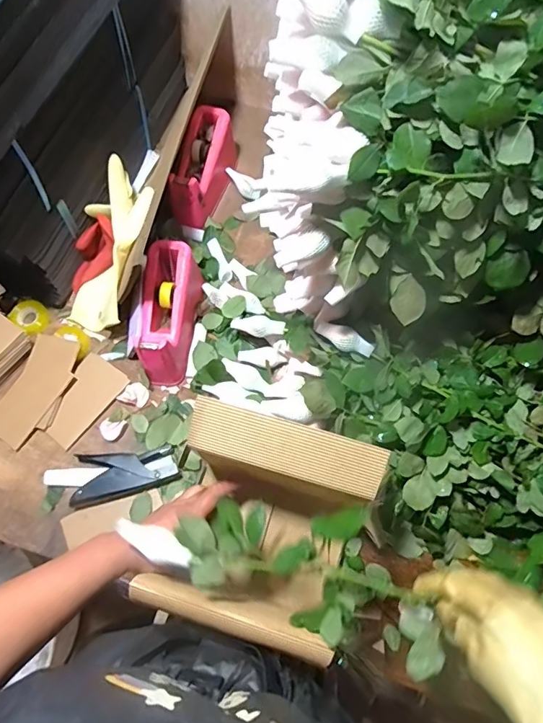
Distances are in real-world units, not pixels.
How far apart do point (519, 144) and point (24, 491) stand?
74.6cm

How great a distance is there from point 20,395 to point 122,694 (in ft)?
1.80

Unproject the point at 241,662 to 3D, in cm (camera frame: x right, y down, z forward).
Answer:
(-2.9, 29.3, 44.0)

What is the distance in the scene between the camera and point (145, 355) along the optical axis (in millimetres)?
674

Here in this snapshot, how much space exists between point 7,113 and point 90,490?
0.48 m

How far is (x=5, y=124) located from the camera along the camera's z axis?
1.707ft

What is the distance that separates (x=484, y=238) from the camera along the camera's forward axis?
0.50m

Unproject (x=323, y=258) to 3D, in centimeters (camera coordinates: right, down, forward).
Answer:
(5.8, -11.5, 50.5)

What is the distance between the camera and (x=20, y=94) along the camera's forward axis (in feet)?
1.72

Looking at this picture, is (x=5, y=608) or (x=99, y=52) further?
(x=99, y=52)

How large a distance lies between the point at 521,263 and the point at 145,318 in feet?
1.64

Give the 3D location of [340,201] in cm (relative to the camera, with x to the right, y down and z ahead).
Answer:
(6.8, -16.0, 45.3)

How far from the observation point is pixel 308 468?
0.48 m

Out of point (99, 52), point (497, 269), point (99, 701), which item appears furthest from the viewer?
point (99, 52)

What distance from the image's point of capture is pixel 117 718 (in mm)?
251

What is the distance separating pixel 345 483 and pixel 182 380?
33.5 centimetres

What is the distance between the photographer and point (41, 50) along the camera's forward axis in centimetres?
52.3

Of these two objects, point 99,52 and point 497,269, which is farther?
point 99,52

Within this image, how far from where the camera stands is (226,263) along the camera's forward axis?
30.32 inches

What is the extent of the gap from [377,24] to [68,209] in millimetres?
504

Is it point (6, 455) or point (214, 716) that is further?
point (6, 455)

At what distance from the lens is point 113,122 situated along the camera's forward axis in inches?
29.35

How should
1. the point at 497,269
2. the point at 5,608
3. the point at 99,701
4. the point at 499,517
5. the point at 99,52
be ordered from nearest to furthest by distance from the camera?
the point at 99,701, the point at 5,608, the point at 497,269, the point at 499,517, the point at 99,52
